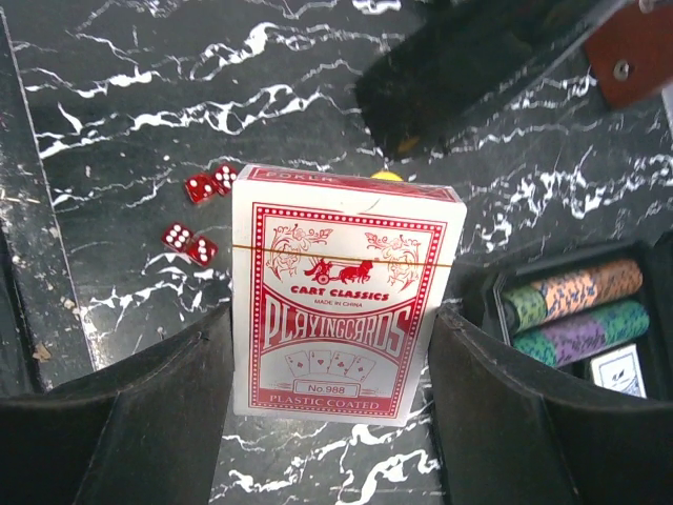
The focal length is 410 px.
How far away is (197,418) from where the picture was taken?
96 mm

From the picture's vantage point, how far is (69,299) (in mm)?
285

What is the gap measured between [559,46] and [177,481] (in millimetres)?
295

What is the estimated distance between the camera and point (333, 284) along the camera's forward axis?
126 millimetres

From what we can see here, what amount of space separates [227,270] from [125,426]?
0.865 ft

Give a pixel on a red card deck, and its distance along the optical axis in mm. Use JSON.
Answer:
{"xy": [347, 295], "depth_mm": 128}

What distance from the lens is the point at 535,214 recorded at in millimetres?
441

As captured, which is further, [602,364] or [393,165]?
[602,364]

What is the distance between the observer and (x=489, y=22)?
260 mm

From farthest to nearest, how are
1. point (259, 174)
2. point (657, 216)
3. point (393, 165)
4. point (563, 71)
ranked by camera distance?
point (657, 216) → point (563, 71) → point (393, 165) → point (259, 174)

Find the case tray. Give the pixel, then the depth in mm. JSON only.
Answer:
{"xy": [630, 317], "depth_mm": 414}

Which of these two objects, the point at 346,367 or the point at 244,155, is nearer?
the point at 346,367

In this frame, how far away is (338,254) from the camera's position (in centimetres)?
12.1

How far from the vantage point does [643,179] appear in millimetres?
510

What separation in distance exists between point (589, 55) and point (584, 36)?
303 millimetres

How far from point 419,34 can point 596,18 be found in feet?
0.385

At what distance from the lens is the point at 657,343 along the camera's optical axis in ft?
1.407

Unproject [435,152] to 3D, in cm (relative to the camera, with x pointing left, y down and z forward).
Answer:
(-9.6, -10.2, 40.2)

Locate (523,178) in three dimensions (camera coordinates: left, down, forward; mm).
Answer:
(-199, -84, 439)
